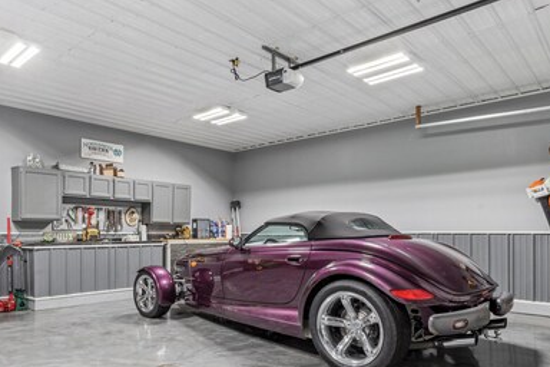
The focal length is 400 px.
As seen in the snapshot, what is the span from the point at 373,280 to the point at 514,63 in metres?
3.90

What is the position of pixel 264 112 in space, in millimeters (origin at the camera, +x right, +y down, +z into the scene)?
(-226, -1176, 7026)

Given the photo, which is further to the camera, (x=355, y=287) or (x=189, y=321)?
(x=189, y=321)

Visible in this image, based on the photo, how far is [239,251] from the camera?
4150mm

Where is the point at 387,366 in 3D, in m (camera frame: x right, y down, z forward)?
(0.80, 1.32, 2.85)

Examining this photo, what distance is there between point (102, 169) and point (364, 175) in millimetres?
4979

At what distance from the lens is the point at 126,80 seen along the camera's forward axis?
542cm

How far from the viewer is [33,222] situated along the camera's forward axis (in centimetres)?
616

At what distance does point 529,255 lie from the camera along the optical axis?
6.19 meters

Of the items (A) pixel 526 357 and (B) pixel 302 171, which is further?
(B) pixel 302 171

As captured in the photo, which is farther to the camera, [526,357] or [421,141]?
[421,141]

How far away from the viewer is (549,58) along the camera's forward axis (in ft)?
17.5

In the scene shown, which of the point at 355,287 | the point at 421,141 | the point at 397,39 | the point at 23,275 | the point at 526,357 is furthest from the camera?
the point at 421,141

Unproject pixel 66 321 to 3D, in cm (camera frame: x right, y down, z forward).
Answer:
(-263, 174, 458)

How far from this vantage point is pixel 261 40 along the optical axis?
14.8 ft

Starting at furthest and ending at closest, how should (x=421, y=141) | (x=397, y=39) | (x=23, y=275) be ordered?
(x=421, y=141)
(x=23, y=275)
(x=397, y=39)

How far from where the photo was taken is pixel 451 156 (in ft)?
23.2

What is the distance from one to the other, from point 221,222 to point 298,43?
5.59 metres

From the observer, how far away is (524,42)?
4.89m

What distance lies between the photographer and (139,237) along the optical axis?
772cm

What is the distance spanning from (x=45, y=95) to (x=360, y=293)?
5.34 metres

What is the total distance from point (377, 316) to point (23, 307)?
5.15 metres

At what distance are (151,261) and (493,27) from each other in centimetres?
600
